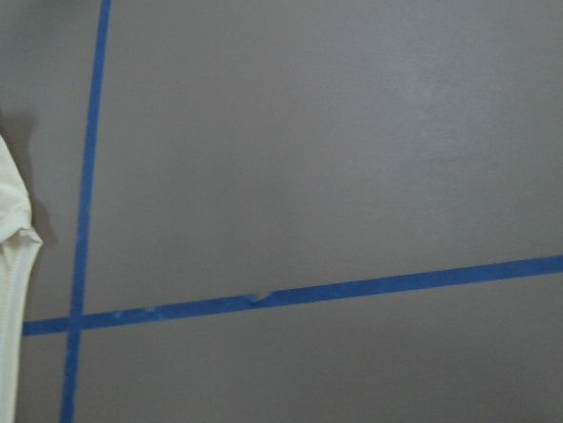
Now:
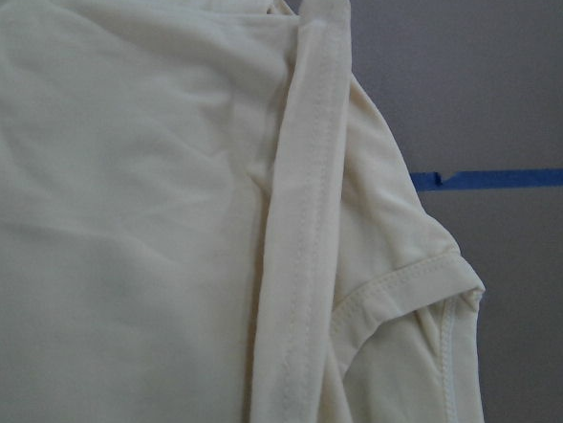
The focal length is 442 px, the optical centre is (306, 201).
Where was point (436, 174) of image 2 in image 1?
[252, 295]
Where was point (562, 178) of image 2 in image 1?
[361, 289]
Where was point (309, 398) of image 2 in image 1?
out of view
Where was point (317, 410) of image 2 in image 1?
out of view
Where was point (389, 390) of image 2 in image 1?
out of view
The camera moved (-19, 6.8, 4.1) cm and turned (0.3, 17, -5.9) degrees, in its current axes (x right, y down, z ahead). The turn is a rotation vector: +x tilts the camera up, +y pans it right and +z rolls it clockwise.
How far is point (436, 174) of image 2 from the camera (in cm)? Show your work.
Match in image 1: (252, 295)
Lens distortion: small
With the camera's turn undone = (252, 295) rotated by (-0.3, -17, 5.9) degrees = (99, 292)
Shift in x = 99 - 436 = -337 px
Pixels from centre = 99 - 306 = -207 px
Depth = (focal length * move right - pixels from centre * move ahead) / shift = (442 * (-19) - (-207) * 4.1) / (-337) = (-8398 - (-848.7)) / (-337) = -7549.3 / (-337) = 22.4 cm
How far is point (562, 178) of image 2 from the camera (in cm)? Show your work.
Match in image 1: (361, 289)
Lens distortion: small
With the camera's turn undone = (361, 289) rotated by (-0.3, -17, 5.9) degrees = (219, 291)
Shift in x = 219 - 562 = -343 px
Pixels from centre = 219 - 306 = -87 px
Depth = (focal length * move right - pixels from centre * move ahead) / shift = (442 * (-19) - (-87) * 4.1) / (-343) = (-8398 - (-356.7)) / (-343) = -8041.3 / (-343) = 23.4 cm
